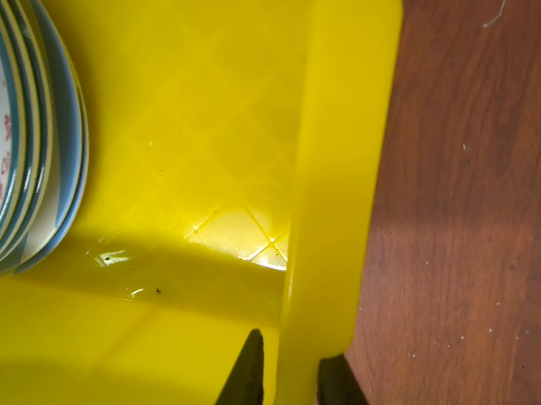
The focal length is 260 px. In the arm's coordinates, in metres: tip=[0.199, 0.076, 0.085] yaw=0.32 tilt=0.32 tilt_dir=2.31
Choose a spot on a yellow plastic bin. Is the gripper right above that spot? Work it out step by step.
Yellow plastic bin: pixel (235, 62)
Going straight down, the gripper lands at: (285, 343)
Error right in the image: about -0.040 m
Error up in the image: about 0.109 m
Image right, in the arm's axes = (cos(yaw), sin(yaw)) = (cos(0.32), sin(0.32)) = (0.949, 0.315)
Image up, in the arm's axes = (-sin(yaw), cos(yaw)) = (-0.315, 0.949)
Move = error right * image right + error up * image up = -0.040 * (0.949, 0.315) + 0.109 * (-0.315, 0.949) = (-0.072, 0.091) m
Goal = tip + move = (0.199, 0.076) + (-0.072, 0.091) = (0.127, 0.167) m
Length of the move = sqrt((-0.072)^2 + 0.091^2) = 0.116 m
Lined up (within 0.02 m)? 0.116 >= 0.02, so no
